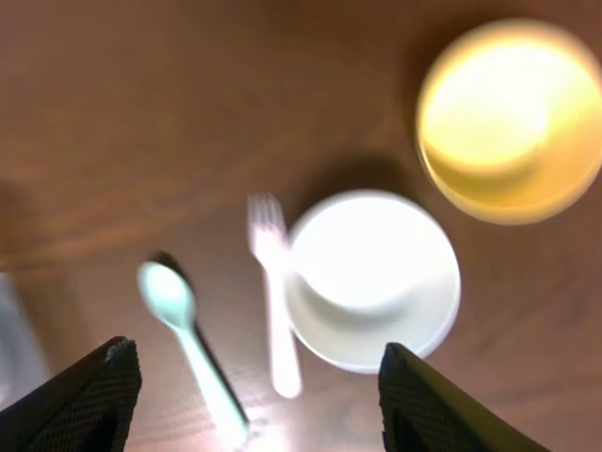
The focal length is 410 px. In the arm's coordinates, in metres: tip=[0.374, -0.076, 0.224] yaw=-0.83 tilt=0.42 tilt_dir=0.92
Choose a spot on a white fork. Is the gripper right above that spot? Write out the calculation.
White fork: pixel (266, 224)
Going straight down, the gripper lands at: (277, 265)
Offset right in the image ≈ -0.009 m
Offset up in the image ≈ 0.034 m
Image right, in the arm's axes = (cos(yaw), sin(yaw)) = (cos(-0.83), sin(-0.83)) = (0.675, -0.738)
Image up, in the arm's axes = (-sin(yaw), cos(yaw)) = (0.738, 0.675)
Move = offset right * image right + offset up * image up = -0.009 * (0.675, -0.738) + 0.034 * (0.738, 0.675) = (0.019, 0.030) m
New position = tip + move = (0.374, -0.076) + (0.019, 0.030) = (0.393, -0.046) m
Distance to move = sqrt(0.019^2 + 0.030^2) = 0.036 m
Lined up (within 0.02 m)? 0.036 >= 0.02, so no
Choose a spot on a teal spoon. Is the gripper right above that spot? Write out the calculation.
Teal spoon: pixel (166, 293)
Going straight down, the gripper lands at: (277, 265)
Offset right in the image ≈ -0.089 m
Offset up in the image ≈ -0.022 m
Image right, in the arm's axes = (cos(yaw), sin(yaw)) = (cos(-0.83), sin(-0.83)) = (0.675, -0.738)
Image up, in the arm's axes = (-sin(yaw), cos(yaw)) = (0.738, 0.675)
Move = offset right * image right + offset up * image up = -0.089 * (0.675, -0.738) + (-0.022) * (0.738, 0.675) = (-0.076, 0.051) m
New position = tip + move = (0.374, -0.076) + (-0.076, 0.051) = (0.298, -0.025) m
Distance to move = sqrt((-0.076)^2 + 0.051^2) = 0.092 m
Lined up (within 0.02 m)? 0.092 >= 0.02, so no
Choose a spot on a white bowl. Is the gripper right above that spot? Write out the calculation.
White bowl: pixel (375, 275)
Going straight down, the gripper lands at: (277, 265)
Offset right in the image ≈ 0.077 m
Offset up in the image ≈ -0.006 m
Image right, in the arm's axes = (cos(yaw), sin(yaw)) = (cos(-0.83), sin(-0.83)) = (0.675, -0.738)
Image up, in the arm's axes = (-sin(yaw), cos(yaw)) = (0.738, 0.675)
Move = offset right * image right + offset up * image up = 0.077 * (0.675, -0.738) + (-0.006) * (0.738, 0.675) = (0.048, -0.061) m
New position = tip + move = (0.374, -0.076) + (0.048, -0.061) = (0.422, -0.137) m
Distance to move = sqrt(0.048^2 + (-0.061)^2) = 0.078 m
Lined up (within 0.02 m)? 0.078 >= 0.02, so no
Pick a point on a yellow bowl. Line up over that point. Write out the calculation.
Yellow bowl: pixel (514, 107)
Going straight down, the gripper lands at: (277, 265)
Offset right in the image ≈ 0.176 m
Offset up in the image ≈ 0.122 m
Image right, in the arm's axes = (cos(yaw), sin(yaw)) = (cos(-0.83), sin(-0.83)) = (0.675, -0.738)
Image up, in the arm's axes = (-sin(yaw), cos(yaw)) = (0.738, 0.675)
Move = offset right * image right + offset up * image up = 0.176 * (0.675, -0.738) + 0.122 * (0.738, 0.675) = (0.209, -0.048) m
New position = tip + move = (0.374, -0.076) + (0.209, -0.048) = (0.583, -0.124) m
Distance to move = sqrt(0.209^2 + (-0.048)^2) = 0.214 m
Lined up to begin with (within 0.02 m)? 0.214 >= 0.02, so no
